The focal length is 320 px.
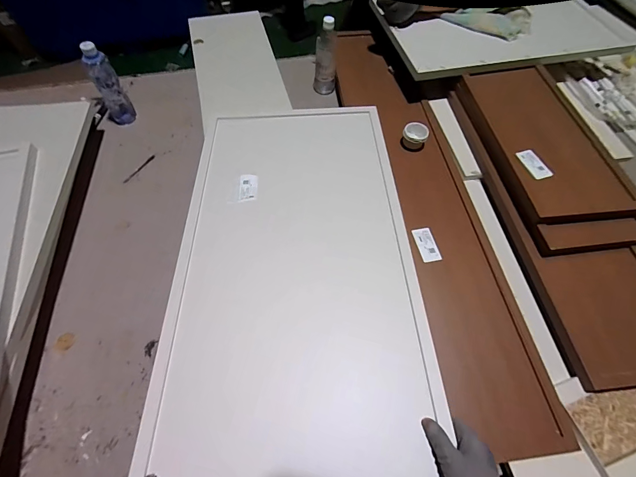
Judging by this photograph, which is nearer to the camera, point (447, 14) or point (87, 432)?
point (87, 432)

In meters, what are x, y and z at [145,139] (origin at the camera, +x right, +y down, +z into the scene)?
(-0.462, -0.265, 0.835)

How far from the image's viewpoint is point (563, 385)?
54.0 centimetres

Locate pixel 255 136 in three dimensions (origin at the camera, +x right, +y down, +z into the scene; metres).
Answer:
(-0.153, -0.251, 0.772)

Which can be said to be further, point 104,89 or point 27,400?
point 104,89

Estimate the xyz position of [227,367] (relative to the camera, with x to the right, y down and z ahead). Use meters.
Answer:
(-0.152, 0.215, 0.527)

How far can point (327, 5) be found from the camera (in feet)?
7.431

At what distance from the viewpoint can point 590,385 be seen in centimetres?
51.9

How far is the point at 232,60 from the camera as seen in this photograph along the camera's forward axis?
3.026ft

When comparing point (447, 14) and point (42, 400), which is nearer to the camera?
point (42, 400)

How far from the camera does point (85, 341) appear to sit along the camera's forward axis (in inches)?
22.99

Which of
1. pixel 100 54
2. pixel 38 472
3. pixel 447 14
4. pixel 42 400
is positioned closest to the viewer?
pixel 38 472

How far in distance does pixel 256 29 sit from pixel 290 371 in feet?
3.293

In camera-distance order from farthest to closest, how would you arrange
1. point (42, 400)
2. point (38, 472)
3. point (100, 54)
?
point (100, 54), point (42, 400), point (38, 472)

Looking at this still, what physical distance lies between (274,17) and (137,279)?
2096mm

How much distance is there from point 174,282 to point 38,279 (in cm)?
25.6

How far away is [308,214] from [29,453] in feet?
2.121

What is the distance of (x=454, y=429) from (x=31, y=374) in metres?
0.690

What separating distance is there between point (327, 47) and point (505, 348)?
0.820 meters

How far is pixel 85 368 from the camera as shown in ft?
1.840

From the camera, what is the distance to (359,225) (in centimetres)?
73.9

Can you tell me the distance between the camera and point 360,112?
0.791m

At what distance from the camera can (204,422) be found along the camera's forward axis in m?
0.475
